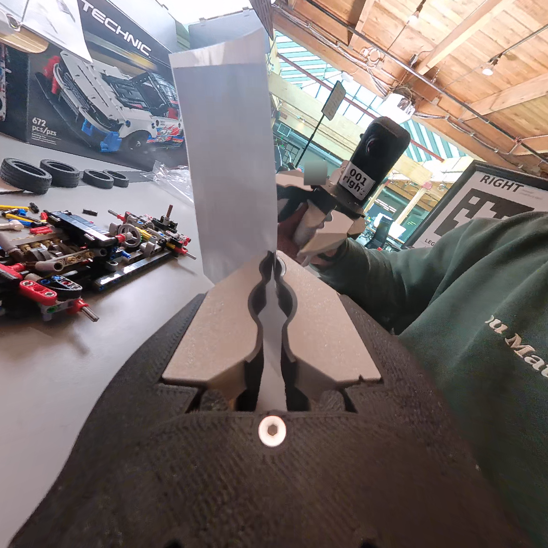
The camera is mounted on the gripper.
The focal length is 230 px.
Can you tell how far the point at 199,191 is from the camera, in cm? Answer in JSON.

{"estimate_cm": 15.2}

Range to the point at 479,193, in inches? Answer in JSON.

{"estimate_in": 25.5}

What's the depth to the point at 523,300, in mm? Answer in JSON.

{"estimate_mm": 237}

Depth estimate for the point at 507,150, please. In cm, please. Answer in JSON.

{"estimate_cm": 417.2}

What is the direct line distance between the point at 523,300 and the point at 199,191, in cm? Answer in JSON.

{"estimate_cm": 32.8}

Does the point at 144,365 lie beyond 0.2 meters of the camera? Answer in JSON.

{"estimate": false}

